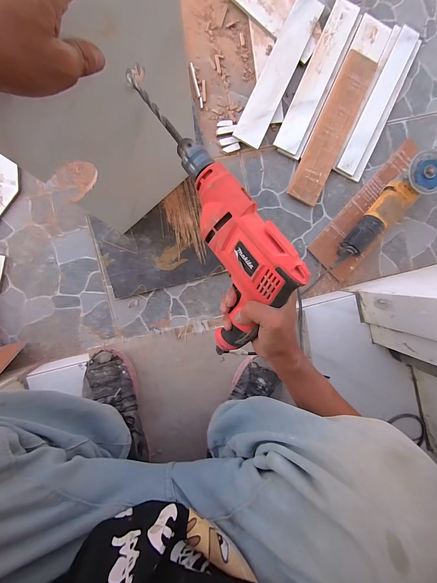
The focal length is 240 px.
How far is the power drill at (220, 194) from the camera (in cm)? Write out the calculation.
Opposite edges: (137, 65), (232, 350)
Physical size ≈ 36.6 cm
Size in the image = √((232 - 137)² + (350 - 65)²) = 300 px
Distance = focal length × physical size / size in the image = 240 × 36.6 / 300 = 29.3 cm
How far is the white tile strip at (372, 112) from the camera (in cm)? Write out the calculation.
Opposite edges: (415, 31), (345, 176)
Physical size ≈ 41.3 cm
Size in the image = √((415 - 345)² + (176 - 31)²) = 161 px
Distance = focal length × physical size / size in the image = 240 × 41.3 / 161 = 61.6 cm
